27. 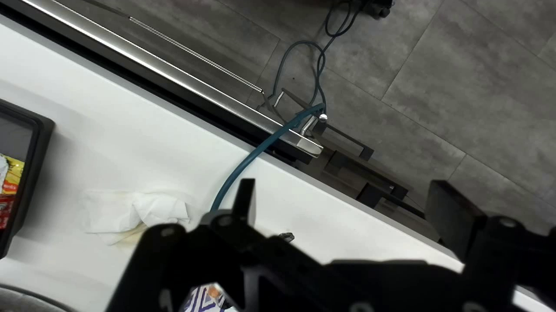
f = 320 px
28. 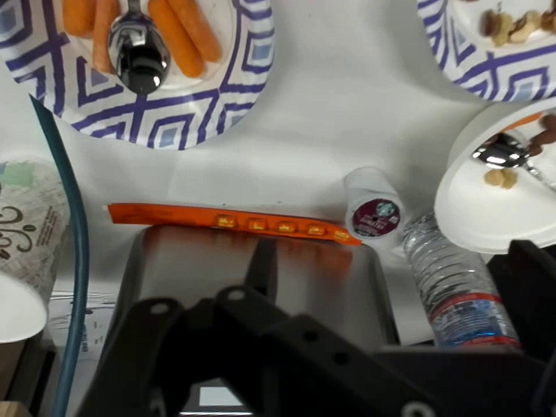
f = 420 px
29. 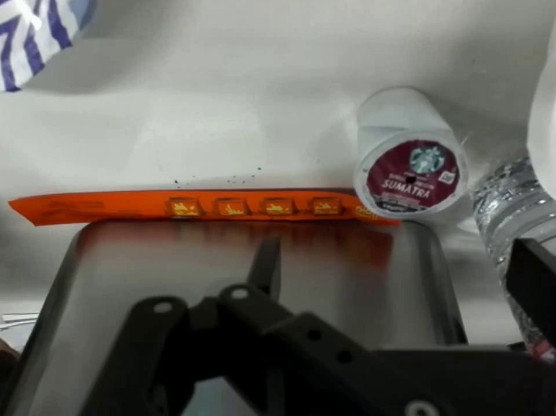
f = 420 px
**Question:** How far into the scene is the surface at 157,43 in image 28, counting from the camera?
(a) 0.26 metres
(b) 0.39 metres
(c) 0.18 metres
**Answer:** (a)

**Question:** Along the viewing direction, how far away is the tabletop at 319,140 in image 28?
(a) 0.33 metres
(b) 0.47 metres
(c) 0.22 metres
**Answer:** (a)

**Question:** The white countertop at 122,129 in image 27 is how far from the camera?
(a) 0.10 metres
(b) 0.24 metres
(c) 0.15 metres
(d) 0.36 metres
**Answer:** (d)

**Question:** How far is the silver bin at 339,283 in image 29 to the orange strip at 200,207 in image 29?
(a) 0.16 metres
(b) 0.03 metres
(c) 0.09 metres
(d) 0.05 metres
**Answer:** (c)

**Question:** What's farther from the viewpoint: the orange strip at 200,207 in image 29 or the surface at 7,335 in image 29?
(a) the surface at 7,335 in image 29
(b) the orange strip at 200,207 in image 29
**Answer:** (a)

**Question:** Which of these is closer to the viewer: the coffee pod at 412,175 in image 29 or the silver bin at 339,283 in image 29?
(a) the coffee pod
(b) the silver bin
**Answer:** (a)

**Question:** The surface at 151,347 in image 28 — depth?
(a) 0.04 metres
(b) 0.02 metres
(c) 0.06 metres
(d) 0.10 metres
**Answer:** (d)

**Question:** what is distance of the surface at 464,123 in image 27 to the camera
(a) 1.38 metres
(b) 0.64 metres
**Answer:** (a)

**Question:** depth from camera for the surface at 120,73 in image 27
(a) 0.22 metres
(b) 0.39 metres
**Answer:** (b)

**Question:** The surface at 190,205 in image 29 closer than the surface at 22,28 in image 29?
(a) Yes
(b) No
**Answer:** (b)

